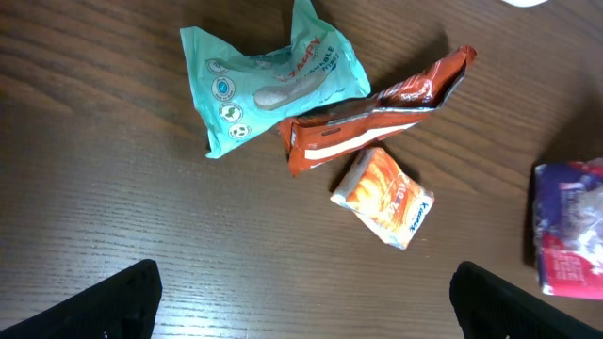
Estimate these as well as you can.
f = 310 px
<question>Distance of the spot at pixel (25, 171) from the lens (meters)?</question>
<answer>About 0.183 m</answer>
<question>Which one's nearer, the spot at pixel (278, 66) or the spot at pixel (425, 18)?</question>
<answer>The spot at pixel (278, 66)</answer>
<question>Would the spot at pixel (136, 72) be farther from the viewpoint than the spot at pixel (556, 60)? (yes/no)</question>
<answer>No</answer>
<question>Would you say the spot at pixel (135, 134) sits under 0.4 m away from the camera? (yes/no)</question>
<answer>Yes</answer>
<question>What is the distance between the camera and the spot at pixel (100, 315) (meters)?</question>
<answer>About 0.072 m</answer>
<question>how far the spot at pixel (135, 134) from the spot at pixel (136, 72)
(Unit: meters)</question>
<answer>About 0.040 m</answer>
<question>How far is the spot at pixel (100, 315) to the spot at pixel (278, 66) (meters)?</question>
<answer>About 0.165 m</answer>
